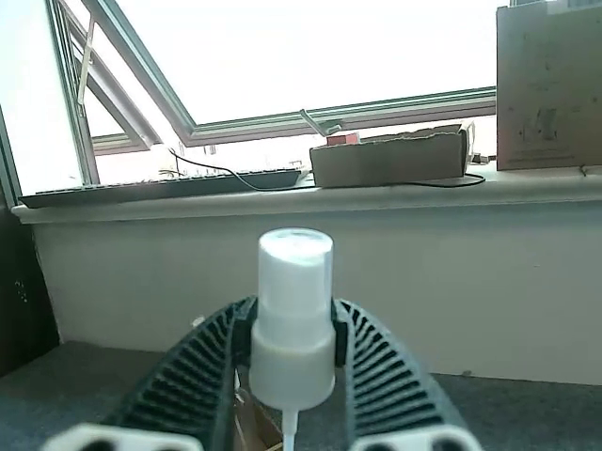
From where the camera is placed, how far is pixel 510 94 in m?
0.48

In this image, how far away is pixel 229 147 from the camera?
1006 mm

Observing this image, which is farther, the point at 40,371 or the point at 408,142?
the point at 40,371

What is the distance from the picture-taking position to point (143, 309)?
2.354 ft

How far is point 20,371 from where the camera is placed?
71.7cm

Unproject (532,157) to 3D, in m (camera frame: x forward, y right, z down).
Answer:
(0.487, 0.253, -0.079)

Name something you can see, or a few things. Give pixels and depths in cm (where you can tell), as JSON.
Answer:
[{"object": "sill", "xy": [283, 197], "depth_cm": 52.4}, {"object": "window", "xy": [310, 55]}]

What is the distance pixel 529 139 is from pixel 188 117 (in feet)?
2.44

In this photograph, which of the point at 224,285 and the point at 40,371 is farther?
the point at 40,371

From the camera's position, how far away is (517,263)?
1.646 ft

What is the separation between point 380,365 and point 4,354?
82.0 centimetres

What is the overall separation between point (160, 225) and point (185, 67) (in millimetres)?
436

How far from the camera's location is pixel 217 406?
0.09 m

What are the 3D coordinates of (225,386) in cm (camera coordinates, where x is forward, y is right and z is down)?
(9.1, -1.8, 3.4)

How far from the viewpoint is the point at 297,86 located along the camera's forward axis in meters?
0.88

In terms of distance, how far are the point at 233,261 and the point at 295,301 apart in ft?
1.75

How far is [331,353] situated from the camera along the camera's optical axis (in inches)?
4.64

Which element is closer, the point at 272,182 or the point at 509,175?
the point at 509,175
